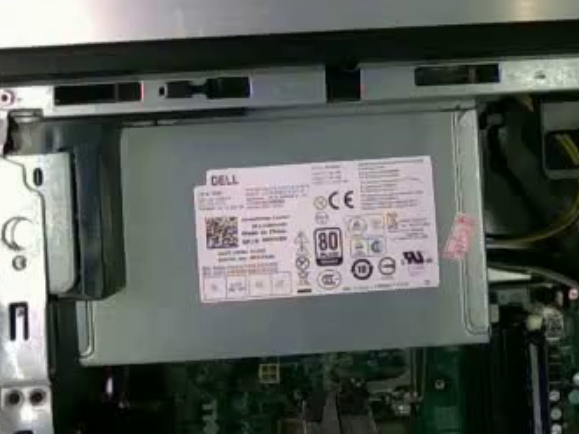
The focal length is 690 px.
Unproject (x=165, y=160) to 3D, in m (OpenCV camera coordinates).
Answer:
(-0.040, -0.019, 0.223)

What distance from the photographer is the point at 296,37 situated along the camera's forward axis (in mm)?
212

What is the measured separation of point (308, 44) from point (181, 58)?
0.130 ft

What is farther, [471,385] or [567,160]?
[471,385]

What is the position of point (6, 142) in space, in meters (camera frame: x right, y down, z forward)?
(-0.087, -0.023, 0.210)

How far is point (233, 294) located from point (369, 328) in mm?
45

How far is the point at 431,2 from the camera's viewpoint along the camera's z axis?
37.8 centimetres

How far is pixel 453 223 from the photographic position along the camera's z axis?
0.226 meters

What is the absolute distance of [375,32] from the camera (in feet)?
0.692

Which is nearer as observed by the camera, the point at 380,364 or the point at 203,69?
the point at 203,69

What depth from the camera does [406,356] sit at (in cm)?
37.0

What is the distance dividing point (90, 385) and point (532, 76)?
0.188 m

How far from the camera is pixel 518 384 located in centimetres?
36.2

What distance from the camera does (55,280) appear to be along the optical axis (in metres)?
0.215

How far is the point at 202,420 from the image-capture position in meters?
0.374

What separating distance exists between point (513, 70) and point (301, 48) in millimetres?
67

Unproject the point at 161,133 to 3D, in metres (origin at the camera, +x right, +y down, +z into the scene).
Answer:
(-0.041, -0.027, 0.223)

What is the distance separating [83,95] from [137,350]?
0.083 meters

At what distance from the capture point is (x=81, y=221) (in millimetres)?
214

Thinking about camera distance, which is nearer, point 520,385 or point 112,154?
point 112,154
